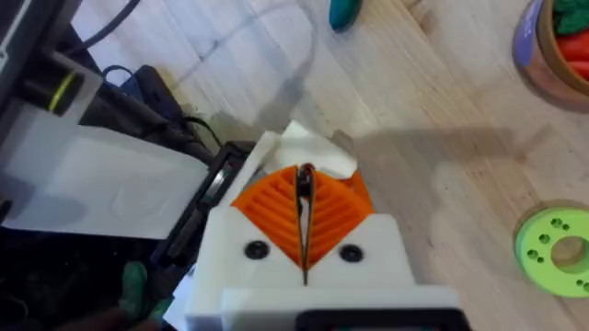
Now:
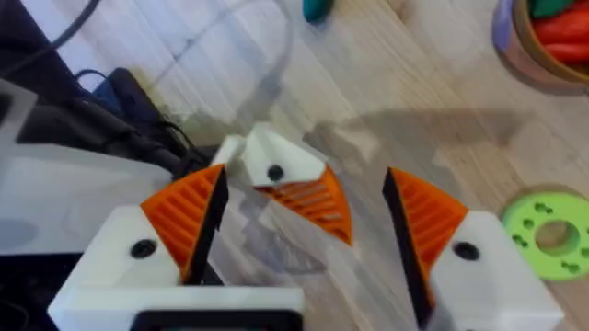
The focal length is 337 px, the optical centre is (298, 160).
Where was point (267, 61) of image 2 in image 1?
[290, 65]
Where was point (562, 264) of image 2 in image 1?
[577, 281]
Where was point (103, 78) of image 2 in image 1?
[130, 75]
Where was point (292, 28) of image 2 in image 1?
[316, 35]
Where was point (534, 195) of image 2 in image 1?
[550, 210]
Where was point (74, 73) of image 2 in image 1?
[101, 69]
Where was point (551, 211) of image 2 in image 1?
[567, 227]
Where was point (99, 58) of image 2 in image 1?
[128, 55]
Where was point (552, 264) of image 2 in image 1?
[567, 281]
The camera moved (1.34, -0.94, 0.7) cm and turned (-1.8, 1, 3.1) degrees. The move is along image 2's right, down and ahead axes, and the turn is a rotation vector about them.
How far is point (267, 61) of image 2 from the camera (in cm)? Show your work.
Same point in image 1: (290, 65)
Lens distortion: small
Corrected for the turn = (290, 65) rotated by (1.8, -1, -3.1) degrees = (279, 54)
Disparity in x = 279 - 267 = 12 px
Pixels from centre = 279 - 298 = -19 px
Depth = (focal length × move right - pixels from centre × move ahead) / disparity = (337 × 1.34 - (-19) × 0.7) / 12 = (451.58 - (-13.3)) / 12 = 464.88 / 12 = 38.7 cm
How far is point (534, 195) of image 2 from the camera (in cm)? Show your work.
Same point in image 1: (550, 210)
Lens distortion: small
Corrected for the turn = (550, 210) rotated by (1.8, -1, -3.1) degrees = (542, 185)
Disparity in y = 185 - 195 = -10 px
Pixels from centre = 185 - 160 = 25 px
Depth = (focal length × move down - pixels from centre × move ahead) / disparity = (337 × (-0.94) - 25 × 0.7) / (-10) = (-316.78 - 17.5) / (-10) = -334.28 / (-10) = 33.4 cm
